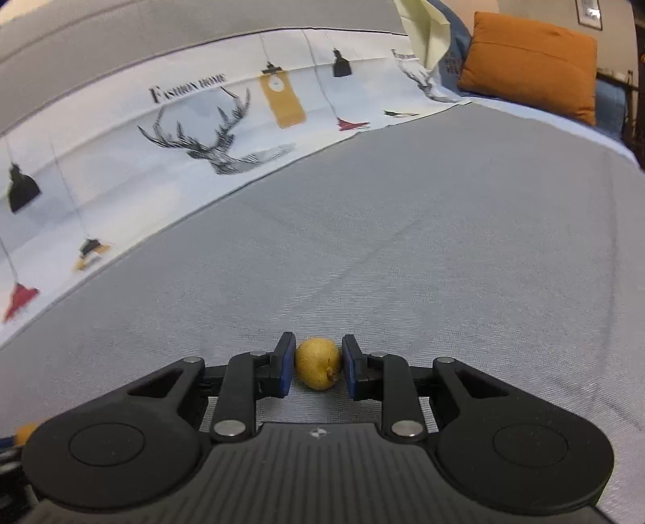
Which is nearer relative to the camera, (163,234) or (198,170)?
(163,234)

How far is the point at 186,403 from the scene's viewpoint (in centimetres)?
6.8

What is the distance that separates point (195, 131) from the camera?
1.297 feet

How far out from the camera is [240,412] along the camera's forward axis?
6.3cm

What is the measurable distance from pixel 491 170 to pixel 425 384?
0.32 meters

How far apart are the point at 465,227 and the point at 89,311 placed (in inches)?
13.10

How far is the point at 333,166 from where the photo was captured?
1.174 ft

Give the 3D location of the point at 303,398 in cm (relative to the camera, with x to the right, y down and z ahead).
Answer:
(-0.8, 5.9, 12.9)

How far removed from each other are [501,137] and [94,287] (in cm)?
60.4

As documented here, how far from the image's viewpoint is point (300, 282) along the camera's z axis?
204 millimetres

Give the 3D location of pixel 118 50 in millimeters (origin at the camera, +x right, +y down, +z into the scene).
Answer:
(-300, -326, 279)

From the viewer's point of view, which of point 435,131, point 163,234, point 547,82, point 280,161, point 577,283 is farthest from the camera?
point 547,82

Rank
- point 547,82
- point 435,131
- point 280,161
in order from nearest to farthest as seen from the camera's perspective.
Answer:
point 280,161 < point 435,131 < point 547,82

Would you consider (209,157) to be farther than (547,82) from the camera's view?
No

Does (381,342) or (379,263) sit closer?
(381,342)

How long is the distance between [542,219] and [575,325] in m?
0.13

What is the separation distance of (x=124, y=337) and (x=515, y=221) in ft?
1.07

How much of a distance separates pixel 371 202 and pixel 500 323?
167 millimetres

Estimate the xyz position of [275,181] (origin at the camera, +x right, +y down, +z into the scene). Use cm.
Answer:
(-5.4, -10.5, 34.8)

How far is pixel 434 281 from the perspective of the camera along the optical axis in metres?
0.18

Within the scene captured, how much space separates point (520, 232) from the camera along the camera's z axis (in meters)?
0.21

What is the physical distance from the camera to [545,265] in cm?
17.3

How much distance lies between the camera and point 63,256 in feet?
0.94
